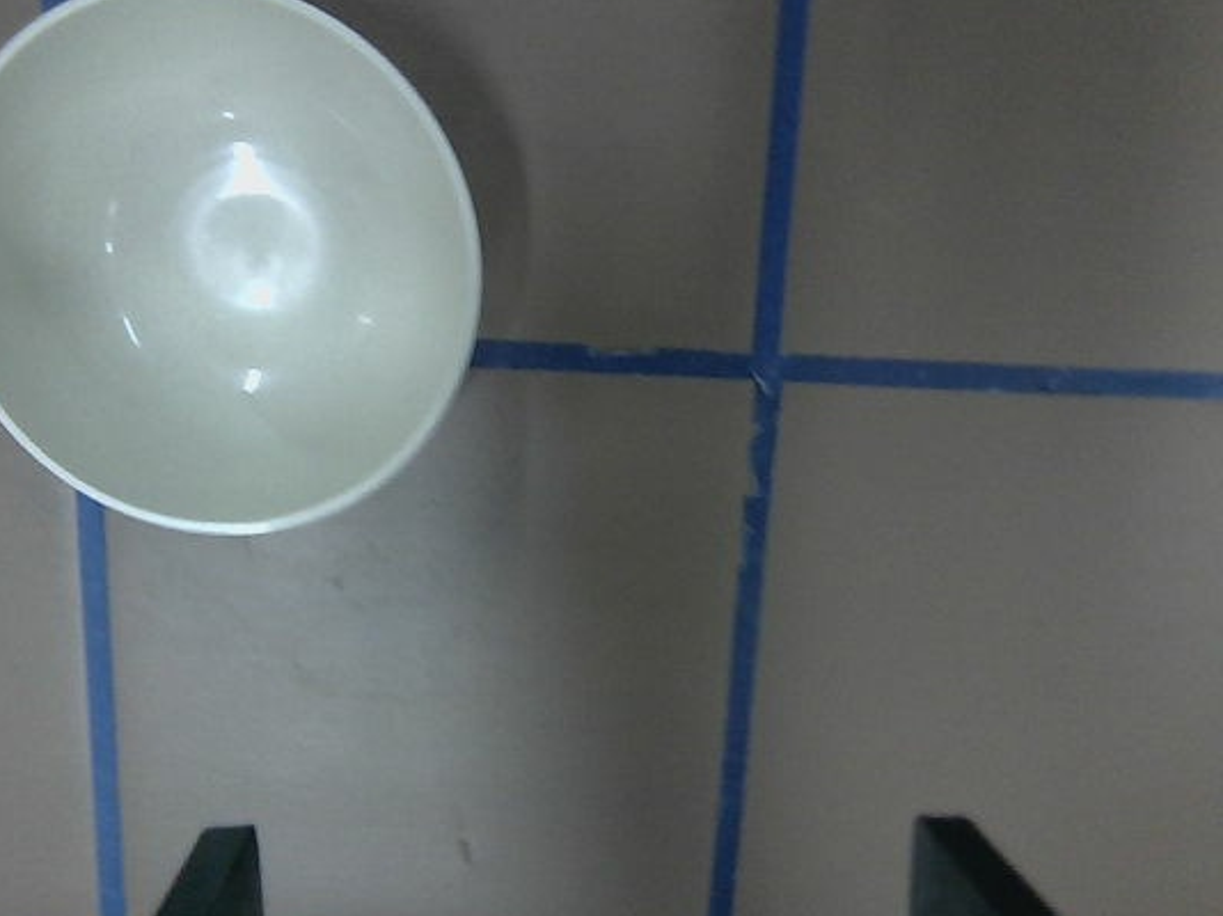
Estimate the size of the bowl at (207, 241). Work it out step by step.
True size ≈ 15.7 cm
Opposite edges: (2, 50), (408, 456)
Size in the image = √((408 − 2)² + (456 − 50)²) = 574 px
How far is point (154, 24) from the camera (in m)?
0.302
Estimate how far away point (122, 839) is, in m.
0.416
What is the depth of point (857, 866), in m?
0.426
